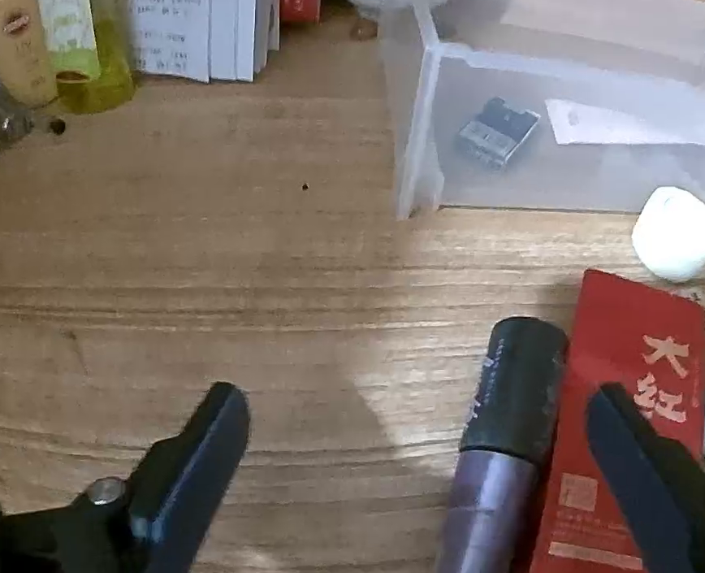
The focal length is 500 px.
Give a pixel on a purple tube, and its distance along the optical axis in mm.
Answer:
[499,462], 118 mm

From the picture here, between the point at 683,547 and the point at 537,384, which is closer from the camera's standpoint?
the point at 683,547

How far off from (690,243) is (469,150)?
0.329 ft

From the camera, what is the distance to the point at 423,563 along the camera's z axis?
12.3 centimetres

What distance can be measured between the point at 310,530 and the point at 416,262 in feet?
0.344

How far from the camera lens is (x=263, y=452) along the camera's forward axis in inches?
5.61

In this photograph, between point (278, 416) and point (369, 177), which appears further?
point (369, 177)

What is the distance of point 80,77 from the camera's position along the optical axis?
0.221 metres

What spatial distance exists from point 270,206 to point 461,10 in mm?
185

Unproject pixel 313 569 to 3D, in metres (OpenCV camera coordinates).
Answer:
(-0.013, 0.078, 0.122)

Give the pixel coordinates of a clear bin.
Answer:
(622, 185)

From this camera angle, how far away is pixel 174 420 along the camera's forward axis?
0.481 feet

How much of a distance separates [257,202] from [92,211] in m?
0.077

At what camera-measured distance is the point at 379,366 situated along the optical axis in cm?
16.1

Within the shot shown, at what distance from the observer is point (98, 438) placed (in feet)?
0.461

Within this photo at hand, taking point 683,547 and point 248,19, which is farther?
point 248,19

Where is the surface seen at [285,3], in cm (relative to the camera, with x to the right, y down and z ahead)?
(-4.6, -17.2, 27.1)

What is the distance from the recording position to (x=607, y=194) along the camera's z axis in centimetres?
19.8

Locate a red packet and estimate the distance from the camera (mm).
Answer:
(577, 514), 108 mm

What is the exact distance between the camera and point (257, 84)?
25.8 centimetres
